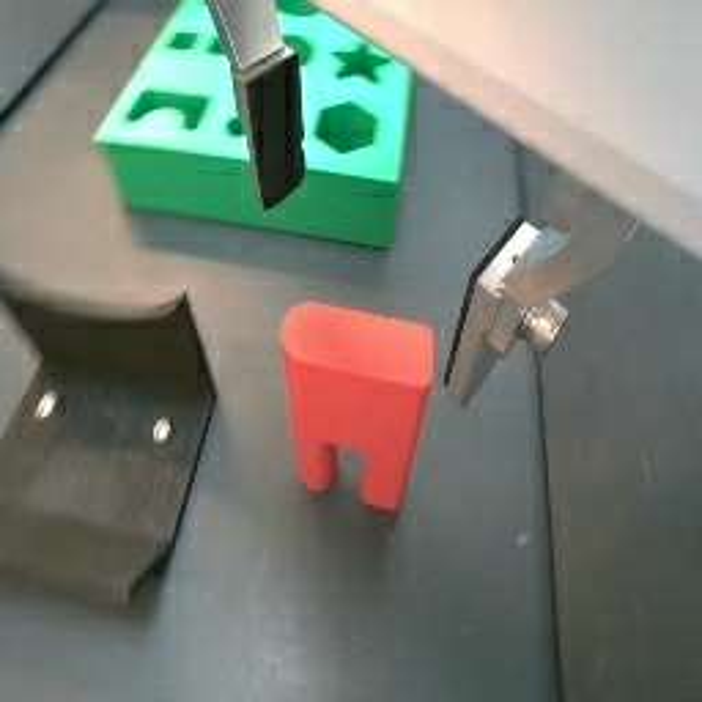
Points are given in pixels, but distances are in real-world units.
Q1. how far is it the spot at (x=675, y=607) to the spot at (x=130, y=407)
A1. 293 mm.

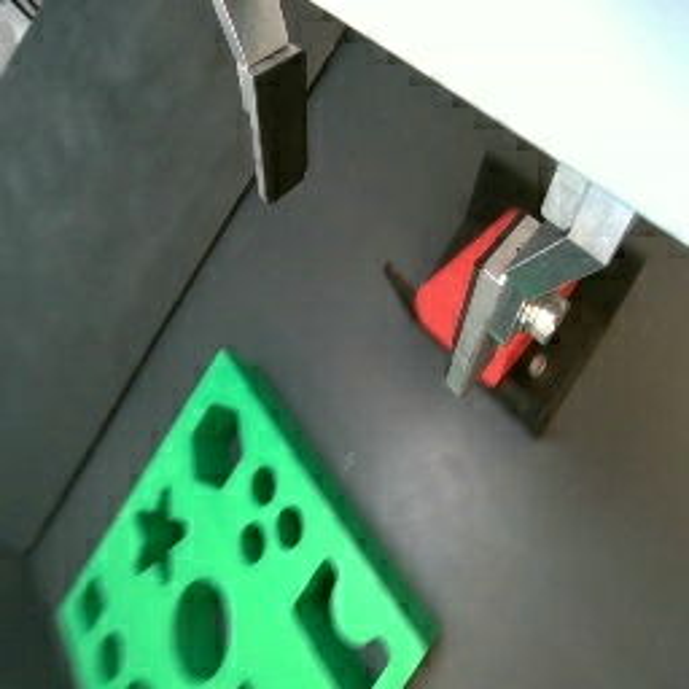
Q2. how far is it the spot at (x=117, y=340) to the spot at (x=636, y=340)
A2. 462 mm.

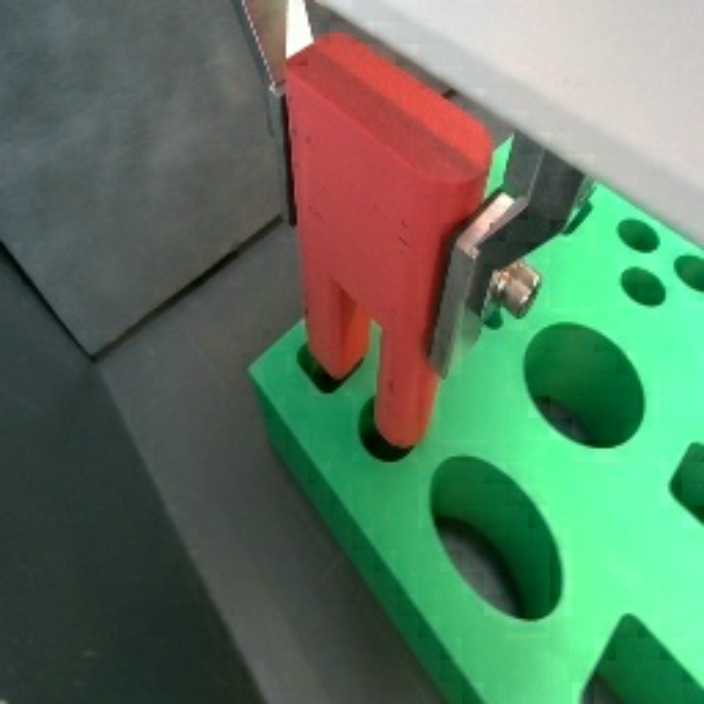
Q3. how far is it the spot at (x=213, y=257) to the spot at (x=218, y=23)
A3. 125 mm.

